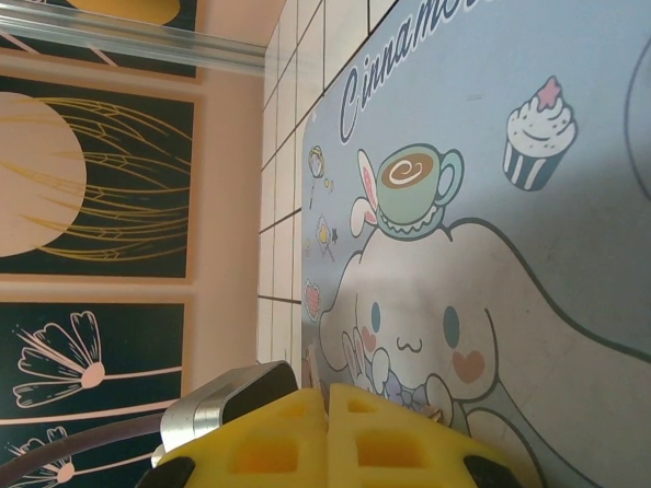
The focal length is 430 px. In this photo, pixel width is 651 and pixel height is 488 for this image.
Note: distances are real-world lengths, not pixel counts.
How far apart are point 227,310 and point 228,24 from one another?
0.471 metres

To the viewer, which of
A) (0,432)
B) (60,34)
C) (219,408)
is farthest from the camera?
(60,34)

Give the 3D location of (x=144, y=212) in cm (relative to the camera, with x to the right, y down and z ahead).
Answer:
(-30.1, -5.2, 71.0)

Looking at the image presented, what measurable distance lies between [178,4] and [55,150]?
0.298 m

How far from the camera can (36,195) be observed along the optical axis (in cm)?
66.2

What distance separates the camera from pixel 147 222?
0.711 m

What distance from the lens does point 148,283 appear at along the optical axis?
0.702 m

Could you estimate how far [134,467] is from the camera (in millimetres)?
669

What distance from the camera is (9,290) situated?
0.638 meters

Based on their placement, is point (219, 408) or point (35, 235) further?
point (35, 235)

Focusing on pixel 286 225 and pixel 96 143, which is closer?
pixel 286 225

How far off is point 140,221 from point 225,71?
30.7 centimetres

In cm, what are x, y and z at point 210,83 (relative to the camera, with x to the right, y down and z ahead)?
(-20.3, -28.4, 76.4)

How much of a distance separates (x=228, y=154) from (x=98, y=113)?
0.717 ft

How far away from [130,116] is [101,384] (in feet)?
1.439

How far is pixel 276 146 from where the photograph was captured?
599mm

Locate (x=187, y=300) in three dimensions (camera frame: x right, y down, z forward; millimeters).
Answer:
(-230, 94, 717)

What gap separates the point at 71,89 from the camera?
69.0 cm

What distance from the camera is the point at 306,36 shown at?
1.567 ft

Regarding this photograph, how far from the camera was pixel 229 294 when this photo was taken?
2.416ft

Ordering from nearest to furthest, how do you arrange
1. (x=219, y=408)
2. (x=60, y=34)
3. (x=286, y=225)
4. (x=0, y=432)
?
(x=219, y=408) < (x=286, y=225) < (x=0, y=432) < (x=60, y=34)

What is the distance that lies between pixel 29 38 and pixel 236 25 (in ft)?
1.069

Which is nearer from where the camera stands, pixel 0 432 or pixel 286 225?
pixel 286 225
